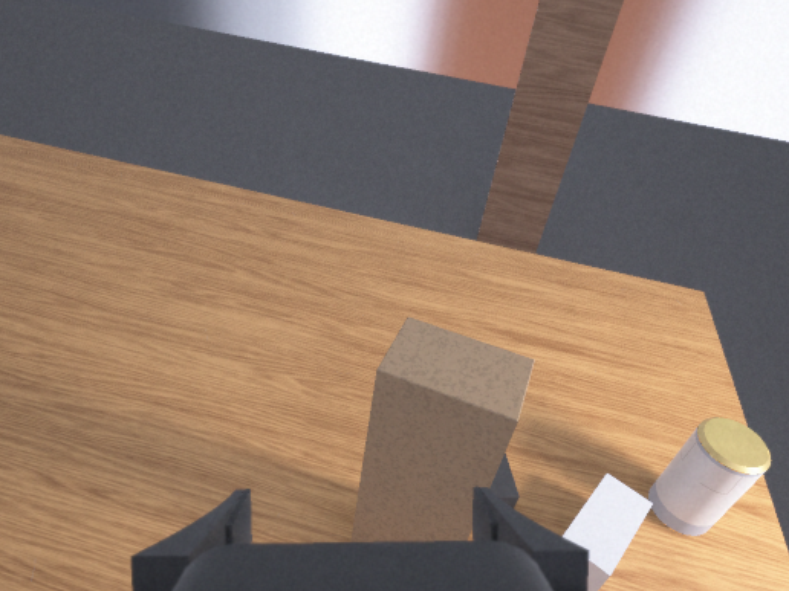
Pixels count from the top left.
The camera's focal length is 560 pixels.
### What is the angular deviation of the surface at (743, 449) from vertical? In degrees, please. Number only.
90

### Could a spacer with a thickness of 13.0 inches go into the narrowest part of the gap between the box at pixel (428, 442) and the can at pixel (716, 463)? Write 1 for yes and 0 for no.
0

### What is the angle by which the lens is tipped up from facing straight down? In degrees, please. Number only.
52

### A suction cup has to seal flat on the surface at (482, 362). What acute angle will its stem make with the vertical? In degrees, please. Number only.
0

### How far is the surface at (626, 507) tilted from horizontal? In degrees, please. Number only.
0

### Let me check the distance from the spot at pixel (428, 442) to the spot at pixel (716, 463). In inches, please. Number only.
11.9

